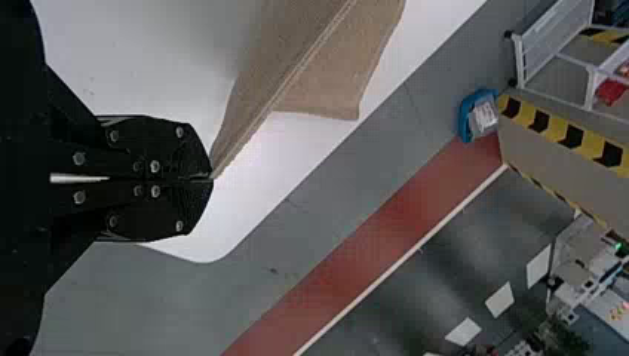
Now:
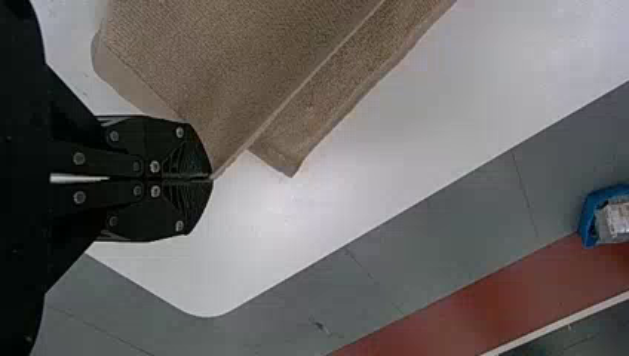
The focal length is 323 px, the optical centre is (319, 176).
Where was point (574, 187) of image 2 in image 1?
[451, 98]
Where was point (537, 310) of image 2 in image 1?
[441, 204]
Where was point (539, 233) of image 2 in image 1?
[432, 142]
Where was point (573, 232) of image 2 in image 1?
[455, 134]
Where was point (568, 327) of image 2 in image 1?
[463, 210]
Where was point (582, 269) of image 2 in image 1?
[465, 163]
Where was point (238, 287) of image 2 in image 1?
[234, 229]
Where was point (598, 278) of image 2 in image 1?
[477, 166]
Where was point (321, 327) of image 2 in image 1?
[275, 272]
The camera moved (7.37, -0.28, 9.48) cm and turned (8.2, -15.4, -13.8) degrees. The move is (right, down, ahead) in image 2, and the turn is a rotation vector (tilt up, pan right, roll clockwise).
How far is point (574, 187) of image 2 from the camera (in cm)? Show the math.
Match in image 1: (451, 98)
Lens distortion: small
Corrected for the turn = (451, 98) rotated by (-8.2, 15.4, 13.8) degrees = (576, 186)
Shift in x = 576 - 574 = 2 px, too small to triangulate
Estimated depth ≈ 152.4 cm
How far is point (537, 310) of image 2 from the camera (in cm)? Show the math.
Match in image 1: (441, 204)
Lens distortion: small
Corrected for the turn = (441, 204) rotated by (-8.2, 15.4, 13.8) degrees = (541, 305)
Shift in y = 305 - 310 = -5 px, too small to triangulate
Estimated depth ≈ 208.4 cm
